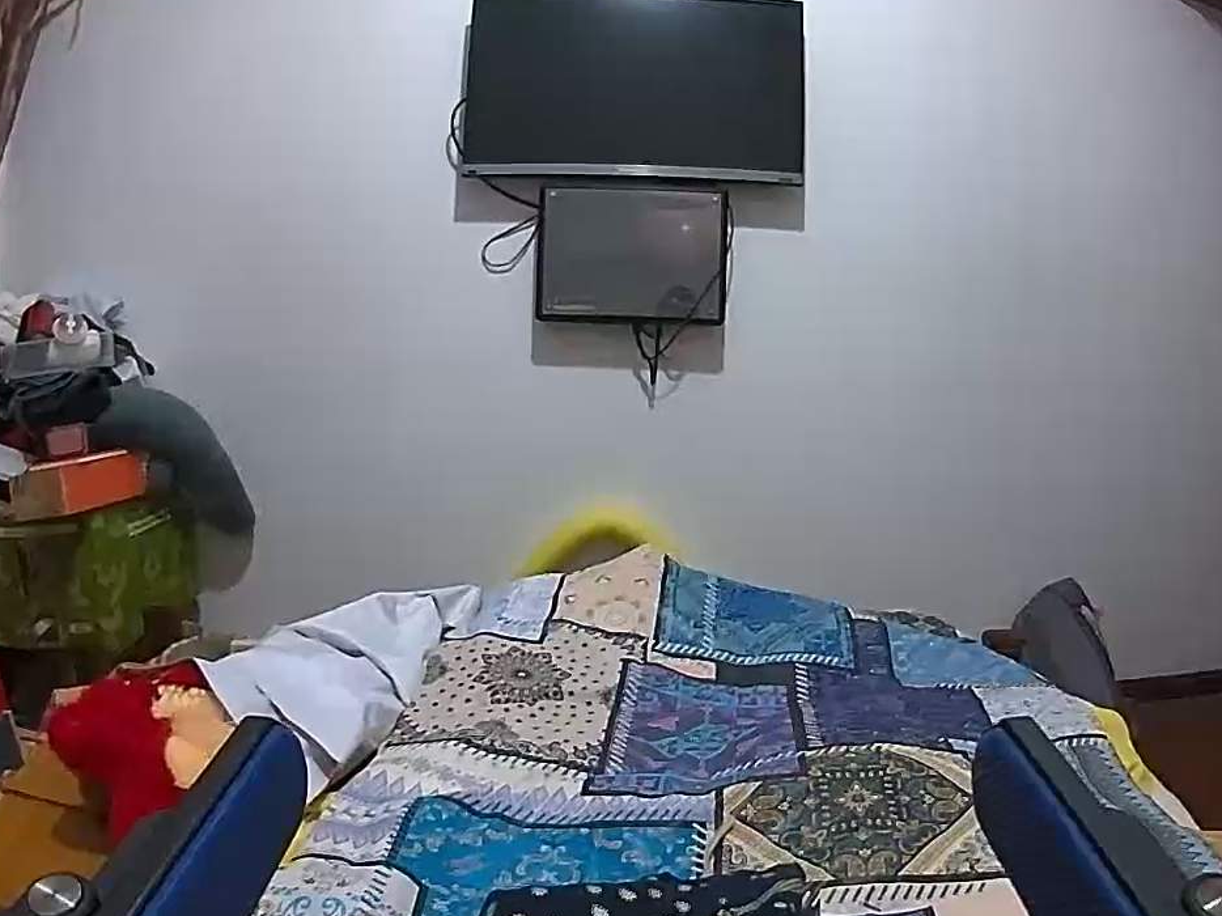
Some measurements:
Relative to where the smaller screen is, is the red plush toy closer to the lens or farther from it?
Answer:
Closer.
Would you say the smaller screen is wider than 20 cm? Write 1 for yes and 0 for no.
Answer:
1
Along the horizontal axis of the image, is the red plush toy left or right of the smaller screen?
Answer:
Left.
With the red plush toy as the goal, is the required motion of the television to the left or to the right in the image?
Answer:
Left.
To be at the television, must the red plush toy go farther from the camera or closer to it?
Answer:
Farther.
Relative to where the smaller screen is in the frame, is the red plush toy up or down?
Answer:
Down.
